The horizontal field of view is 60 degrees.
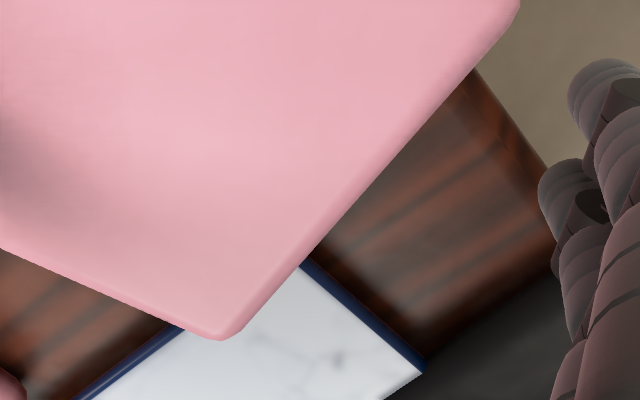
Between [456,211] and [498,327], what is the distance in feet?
0.169

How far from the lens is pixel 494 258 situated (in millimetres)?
220

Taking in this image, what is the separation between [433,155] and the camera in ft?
0.634

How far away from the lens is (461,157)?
194mm

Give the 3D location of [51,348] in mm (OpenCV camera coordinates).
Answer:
(-110, 61, 229)

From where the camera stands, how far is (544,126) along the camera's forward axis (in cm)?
102.3

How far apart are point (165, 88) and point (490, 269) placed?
144mm

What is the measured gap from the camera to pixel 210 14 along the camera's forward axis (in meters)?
0.140

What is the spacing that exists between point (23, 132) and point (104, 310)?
9.2 centimetres

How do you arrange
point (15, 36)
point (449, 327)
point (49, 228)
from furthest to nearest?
1. point (449, 327)
2. point (49, 228)
3. point (15, 36)

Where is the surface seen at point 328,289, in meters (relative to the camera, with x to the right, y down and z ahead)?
(0.003, 0.033, 0.206)

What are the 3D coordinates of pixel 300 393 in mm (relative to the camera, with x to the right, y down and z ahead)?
(-8, 81, 235)

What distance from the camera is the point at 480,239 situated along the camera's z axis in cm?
21.4

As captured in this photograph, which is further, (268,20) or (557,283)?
(557,283)

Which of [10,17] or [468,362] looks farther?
[468,362]

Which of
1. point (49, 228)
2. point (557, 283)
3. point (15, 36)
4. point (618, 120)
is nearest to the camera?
point (618, 120)

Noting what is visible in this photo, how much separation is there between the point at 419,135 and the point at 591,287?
0.085m

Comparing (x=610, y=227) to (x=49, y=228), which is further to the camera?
(x=49, y=228)

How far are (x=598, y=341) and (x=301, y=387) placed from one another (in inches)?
7.16

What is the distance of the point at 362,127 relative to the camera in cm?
15.9

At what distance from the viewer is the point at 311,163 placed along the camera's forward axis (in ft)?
0.539

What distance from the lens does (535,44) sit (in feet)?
3.083

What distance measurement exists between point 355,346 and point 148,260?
9.0cm
